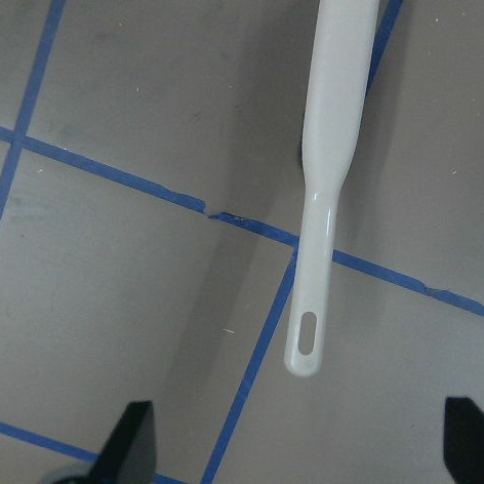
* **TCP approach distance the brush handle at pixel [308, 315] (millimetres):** 151
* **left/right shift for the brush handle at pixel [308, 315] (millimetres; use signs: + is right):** 18
